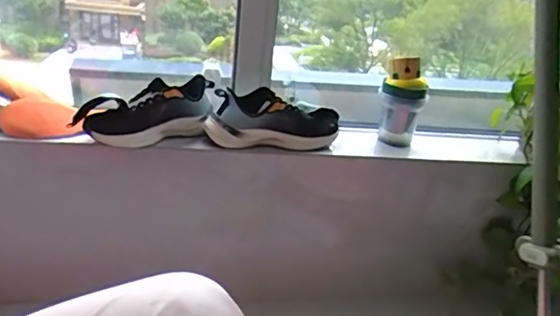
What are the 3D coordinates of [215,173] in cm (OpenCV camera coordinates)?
(-19.5, 4.6, 151.2)

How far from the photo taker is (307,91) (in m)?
1.327

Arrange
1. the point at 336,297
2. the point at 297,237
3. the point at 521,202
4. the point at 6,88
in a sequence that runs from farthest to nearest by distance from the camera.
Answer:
the point at 297,237
the point at 336,297
the point at 521,202
the point at 6,88

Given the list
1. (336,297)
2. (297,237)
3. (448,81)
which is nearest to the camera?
(336,297)

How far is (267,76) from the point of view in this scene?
113.9 centimetres

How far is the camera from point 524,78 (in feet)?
3.714

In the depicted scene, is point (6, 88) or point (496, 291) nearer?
point (6, 88)

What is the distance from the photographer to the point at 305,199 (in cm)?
145.8

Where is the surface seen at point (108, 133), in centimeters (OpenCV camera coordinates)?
(-31.8, -4.5, 92.1)

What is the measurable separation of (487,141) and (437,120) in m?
0.158

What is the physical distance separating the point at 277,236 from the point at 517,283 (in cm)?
62.3

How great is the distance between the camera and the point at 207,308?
41.9 centimetres

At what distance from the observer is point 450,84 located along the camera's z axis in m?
1.591

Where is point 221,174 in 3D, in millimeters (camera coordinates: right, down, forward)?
(-176, 50, 1506)

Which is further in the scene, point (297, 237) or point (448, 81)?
point (448, 81)

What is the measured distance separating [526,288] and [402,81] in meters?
0.568

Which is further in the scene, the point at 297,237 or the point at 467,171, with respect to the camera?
the point at 297,237

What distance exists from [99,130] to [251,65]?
1.245ft

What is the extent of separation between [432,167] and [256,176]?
554mm

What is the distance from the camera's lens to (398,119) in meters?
1.115

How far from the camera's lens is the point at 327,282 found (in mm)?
1286

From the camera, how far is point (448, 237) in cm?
123.3

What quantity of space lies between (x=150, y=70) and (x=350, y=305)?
2.610 ft
